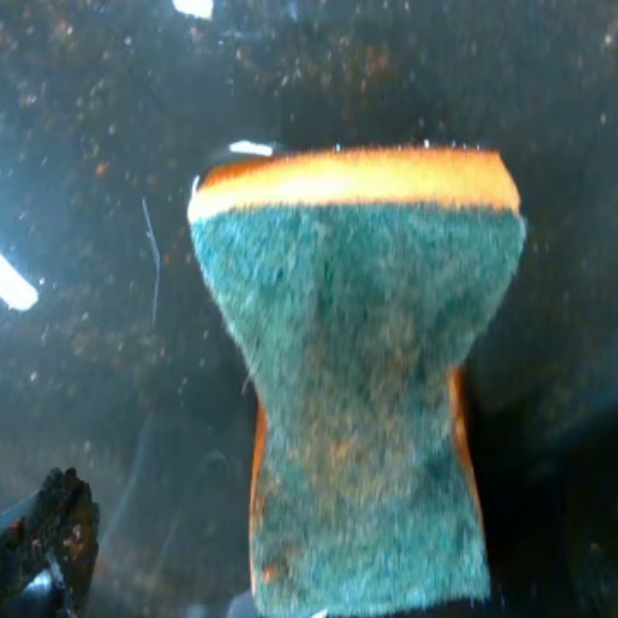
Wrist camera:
Q1. how far to the sponge at pixel x=357, y=242 from the fingertips
Report lengths in cm. Roughly is fine. Just the number.
A1. 5

